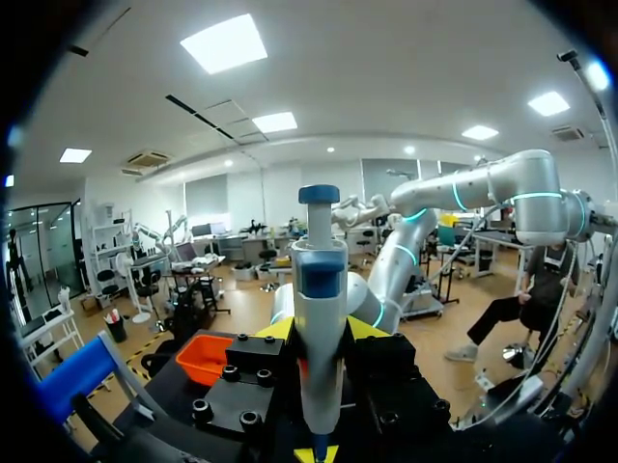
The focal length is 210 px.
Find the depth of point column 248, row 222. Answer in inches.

It's 209.2in away.

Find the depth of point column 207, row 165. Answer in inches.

It's 156.0in away.

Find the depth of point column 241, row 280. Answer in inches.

It's 144.5in away.

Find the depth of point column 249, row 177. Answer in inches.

It's 202.0in away.

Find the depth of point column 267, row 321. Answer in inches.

It's 85.6in away.

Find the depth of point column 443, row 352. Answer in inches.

It's 52.2in away.

